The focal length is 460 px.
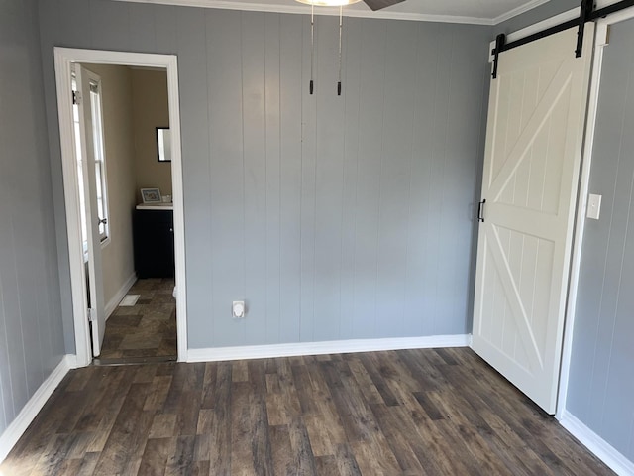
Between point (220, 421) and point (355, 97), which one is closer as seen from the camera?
point (220, 421)

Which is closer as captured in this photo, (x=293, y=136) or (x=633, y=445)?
(x=633, y=445)

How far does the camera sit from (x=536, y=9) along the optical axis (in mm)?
2795

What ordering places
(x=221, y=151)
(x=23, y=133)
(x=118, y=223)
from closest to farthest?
(x=23, y=133), (x=221, y=151), (x=118, y=223)

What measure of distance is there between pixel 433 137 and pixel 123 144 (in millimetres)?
3379

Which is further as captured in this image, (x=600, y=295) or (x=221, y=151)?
(x=221, y=151)

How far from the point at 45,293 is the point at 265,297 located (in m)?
1.39

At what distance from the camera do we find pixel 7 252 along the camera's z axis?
230 cm

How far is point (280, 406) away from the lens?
273cm

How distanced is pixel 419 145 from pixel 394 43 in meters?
0.72

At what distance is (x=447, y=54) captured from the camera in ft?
10.5

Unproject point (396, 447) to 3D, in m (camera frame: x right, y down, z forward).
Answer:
(0.41, 1.08, 2.35)

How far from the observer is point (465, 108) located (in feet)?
10.8

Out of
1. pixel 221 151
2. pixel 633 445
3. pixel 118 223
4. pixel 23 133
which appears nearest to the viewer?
pixel 633 445

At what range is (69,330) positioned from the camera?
10.1 feet

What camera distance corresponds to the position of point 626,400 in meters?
2.17

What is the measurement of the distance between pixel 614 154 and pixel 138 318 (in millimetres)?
3714

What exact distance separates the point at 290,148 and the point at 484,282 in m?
1.68

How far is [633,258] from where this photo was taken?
2.12 meters

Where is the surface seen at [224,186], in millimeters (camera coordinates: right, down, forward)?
(-628, -346, 3098)

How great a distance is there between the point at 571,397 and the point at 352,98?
227cm

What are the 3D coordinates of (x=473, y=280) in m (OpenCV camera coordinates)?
(1.21, 0.33, 3.55)

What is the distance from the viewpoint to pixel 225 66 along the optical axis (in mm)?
2959
